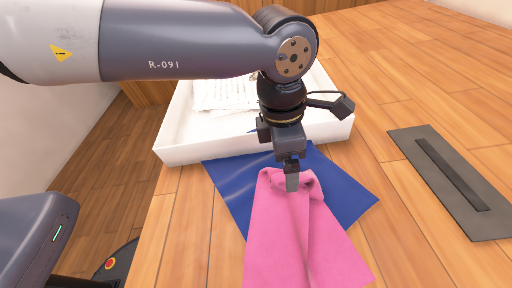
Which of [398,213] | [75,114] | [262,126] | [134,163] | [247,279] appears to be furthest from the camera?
[75,114]

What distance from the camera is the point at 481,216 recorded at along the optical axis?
0.375 metres

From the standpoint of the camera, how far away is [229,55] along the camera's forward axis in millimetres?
173

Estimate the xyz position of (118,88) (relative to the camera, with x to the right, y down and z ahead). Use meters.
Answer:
(-1.923, -0.776, 2.644)

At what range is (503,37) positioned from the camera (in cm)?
78.5

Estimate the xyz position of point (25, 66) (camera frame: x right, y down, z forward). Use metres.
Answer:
(-0.163, -0.055, 0.134)

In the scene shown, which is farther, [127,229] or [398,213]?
[127,229]

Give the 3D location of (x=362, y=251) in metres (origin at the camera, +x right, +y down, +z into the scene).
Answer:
(0.210, 0.212, 0.372)

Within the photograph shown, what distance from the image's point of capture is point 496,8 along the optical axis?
0.850m

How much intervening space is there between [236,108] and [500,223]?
707 mm

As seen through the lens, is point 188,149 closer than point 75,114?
Yes

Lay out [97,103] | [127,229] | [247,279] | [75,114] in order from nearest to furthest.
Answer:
[247,279], [127,229], [75,114], [97,103]

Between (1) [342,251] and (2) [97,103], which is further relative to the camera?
(2) [97,103]

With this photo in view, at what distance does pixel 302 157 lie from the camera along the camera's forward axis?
0.943ft

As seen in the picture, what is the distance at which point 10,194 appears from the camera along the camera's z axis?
1.403 metres

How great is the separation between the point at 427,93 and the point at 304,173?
0.547 meters

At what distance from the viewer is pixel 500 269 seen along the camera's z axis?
32.5cm

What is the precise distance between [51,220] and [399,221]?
0.727 meters

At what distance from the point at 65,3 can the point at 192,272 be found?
0.449m

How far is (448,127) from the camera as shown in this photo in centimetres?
53.3

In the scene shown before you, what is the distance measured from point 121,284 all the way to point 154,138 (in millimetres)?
1294

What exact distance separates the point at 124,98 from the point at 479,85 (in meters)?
3.132

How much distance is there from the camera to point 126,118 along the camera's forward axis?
2.173m
